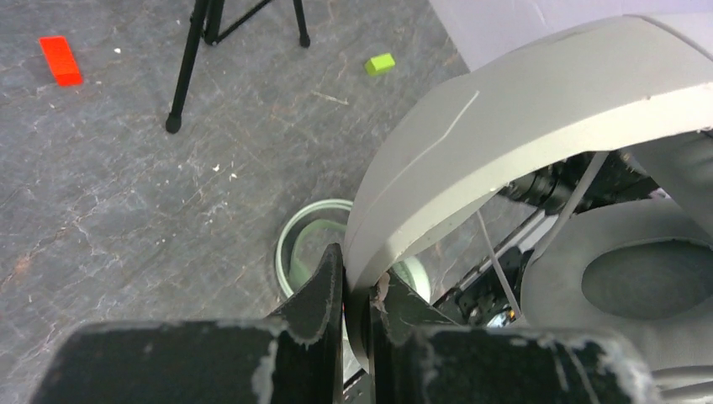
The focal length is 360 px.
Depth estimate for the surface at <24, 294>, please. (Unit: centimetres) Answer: 38.1 cm.
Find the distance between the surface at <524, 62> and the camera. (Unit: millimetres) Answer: 82 mm.
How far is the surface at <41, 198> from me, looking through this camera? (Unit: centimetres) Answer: 40.8 cm.
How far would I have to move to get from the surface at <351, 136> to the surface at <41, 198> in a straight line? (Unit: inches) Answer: 16.6 in.
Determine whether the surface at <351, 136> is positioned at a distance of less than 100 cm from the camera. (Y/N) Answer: Y.
